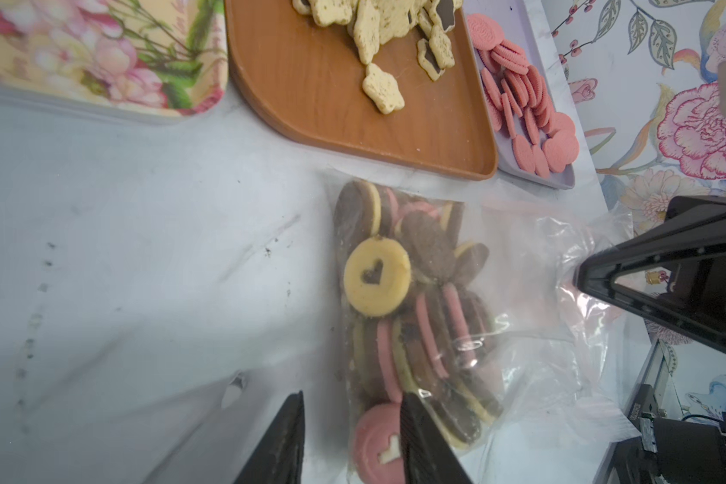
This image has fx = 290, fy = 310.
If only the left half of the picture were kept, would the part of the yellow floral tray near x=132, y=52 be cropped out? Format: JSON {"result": "no"}
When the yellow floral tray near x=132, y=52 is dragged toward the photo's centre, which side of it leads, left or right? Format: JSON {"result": "right"}
